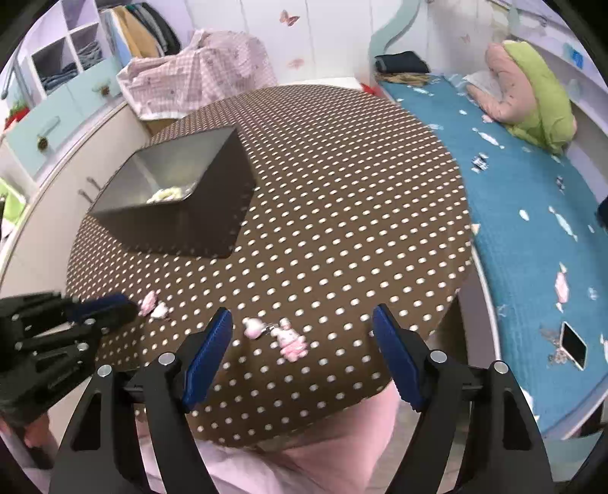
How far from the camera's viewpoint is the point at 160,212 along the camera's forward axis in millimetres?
141

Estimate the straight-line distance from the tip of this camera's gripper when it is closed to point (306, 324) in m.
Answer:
0.02

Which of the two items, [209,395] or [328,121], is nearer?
[209,395]

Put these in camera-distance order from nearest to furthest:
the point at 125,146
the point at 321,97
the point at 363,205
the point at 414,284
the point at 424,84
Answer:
the point at 414,284, the point at 363,205, the point at 321,97, the point at 125,146, the point at 424,84

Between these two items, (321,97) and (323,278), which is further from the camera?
(321,97)

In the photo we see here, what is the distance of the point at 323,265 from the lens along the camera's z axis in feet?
0.55

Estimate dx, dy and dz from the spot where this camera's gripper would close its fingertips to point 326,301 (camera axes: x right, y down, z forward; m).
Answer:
(0.017, -0.005, 0.023)

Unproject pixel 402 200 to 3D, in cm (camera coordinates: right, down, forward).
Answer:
(9.0, -4.6, 18.8)

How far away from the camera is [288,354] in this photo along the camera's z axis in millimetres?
137

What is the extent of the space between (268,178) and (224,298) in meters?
0.13

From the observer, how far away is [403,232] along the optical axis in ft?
0.56

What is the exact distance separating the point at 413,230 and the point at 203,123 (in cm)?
39.3

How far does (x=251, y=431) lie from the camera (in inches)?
4.38

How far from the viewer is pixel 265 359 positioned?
13.7cm

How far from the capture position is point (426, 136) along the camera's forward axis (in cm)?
24.1

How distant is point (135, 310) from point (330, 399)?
153 millimetres

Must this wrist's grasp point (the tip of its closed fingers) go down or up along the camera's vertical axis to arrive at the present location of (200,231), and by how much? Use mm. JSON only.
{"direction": "up", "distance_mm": 52}

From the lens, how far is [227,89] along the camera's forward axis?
2.695 ft

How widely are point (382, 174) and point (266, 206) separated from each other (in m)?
0.12

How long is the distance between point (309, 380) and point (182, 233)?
0.442ft

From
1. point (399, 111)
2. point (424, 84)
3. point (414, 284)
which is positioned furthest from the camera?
point (424, 84)

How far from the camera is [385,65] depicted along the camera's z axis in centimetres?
97.3

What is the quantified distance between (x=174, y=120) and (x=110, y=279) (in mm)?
1038

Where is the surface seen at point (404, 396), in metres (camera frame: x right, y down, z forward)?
(0.037, 0.051, 0.066)

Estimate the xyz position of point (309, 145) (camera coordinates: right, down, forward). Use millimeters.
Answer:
(12, -125, 254)

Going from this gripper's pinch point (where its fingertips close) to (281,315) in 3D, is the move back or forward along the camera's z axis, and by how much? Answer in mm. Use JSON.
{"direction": "forward", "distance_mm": 23}

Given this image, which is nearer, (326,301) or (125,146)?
(326,301)
